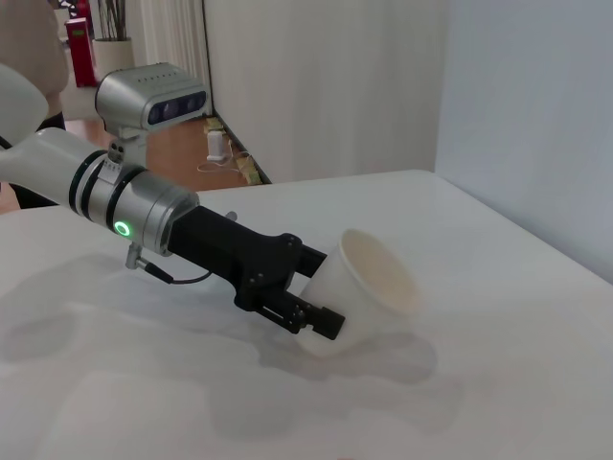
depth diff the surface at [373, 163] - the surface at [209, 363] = 873 mm
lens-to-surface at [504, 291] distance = 526 mm
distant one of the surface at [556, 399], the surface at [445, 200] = the surface at [445, 200]
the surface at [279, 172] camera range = 2036 mm
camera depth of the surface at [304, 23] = 1577 mm
